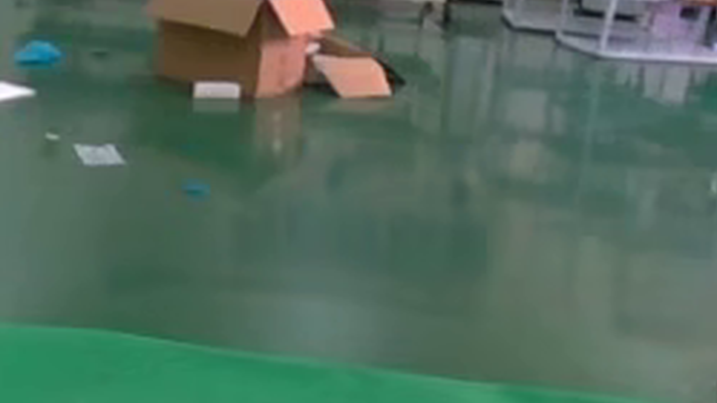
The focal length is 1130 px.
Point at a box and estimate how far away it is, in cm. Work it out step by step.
Location: (220, 33)
Opposite edges: (157, 31), (306, 47)
Apparent size = sqrt((306 - 157)^2 + (47 - 31)^2) = 150 px
Physical size ≈ 57.7 cm
Distance from the camera = focal length * physical size / apparent size = 1130 * 57.7 / 150 = 434.7 cm
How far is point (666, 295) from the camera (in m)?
2.49
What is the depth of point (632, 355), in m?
2.21
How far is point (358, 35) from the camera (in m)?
4.61
